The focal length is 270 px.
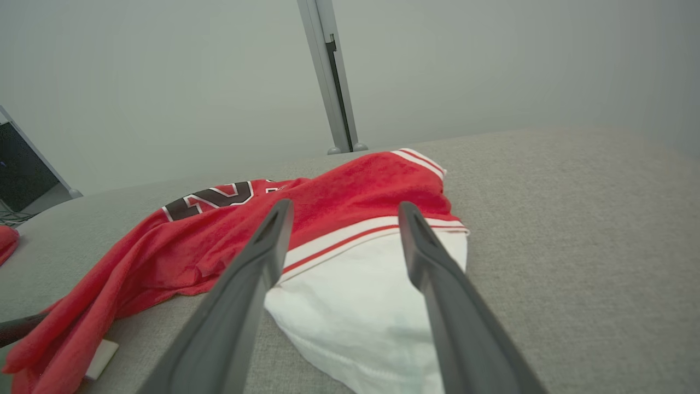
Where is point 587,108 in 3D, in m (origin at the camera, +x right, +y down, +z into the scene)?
(0.539, -0.195, 0.582)

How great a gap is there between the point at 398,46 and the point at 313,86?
209mm

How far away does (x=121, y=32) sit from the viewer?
1.973 feet

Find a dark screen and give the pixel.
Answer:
(21, 169)

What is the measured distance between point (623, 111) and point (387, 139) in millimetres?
536

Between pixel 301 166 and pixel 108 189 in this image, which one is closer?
pixel 301 166

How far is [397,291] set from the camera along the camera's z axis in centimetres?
15.9

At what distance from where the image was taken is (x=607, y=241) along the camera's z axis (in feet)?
0.63

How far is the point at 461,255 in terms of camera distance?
0.565 feet

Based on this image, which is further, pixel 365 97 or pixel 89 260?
pixel 365 97

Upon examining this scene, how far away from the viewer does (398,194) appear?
209 millimetres

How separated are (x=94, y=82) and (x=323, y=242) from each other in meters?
0.88

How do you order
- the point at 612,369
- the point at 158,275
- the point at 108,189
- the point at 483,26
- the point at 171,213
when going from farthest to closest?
the point at 108,189 → the point at 483,26 → the point at 171,213 → the point at 158,275 → the point at 612,369

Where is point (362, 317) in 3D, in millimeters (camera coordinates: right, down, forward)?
(8, 69, 151)

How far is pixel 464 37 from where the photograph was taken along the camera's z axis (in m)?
0.54

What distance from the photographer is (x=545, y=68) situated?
549 mm

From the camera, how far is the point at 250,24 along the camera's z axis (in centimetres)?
56.8

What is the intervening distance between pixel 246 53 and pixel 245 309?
67.4 cm
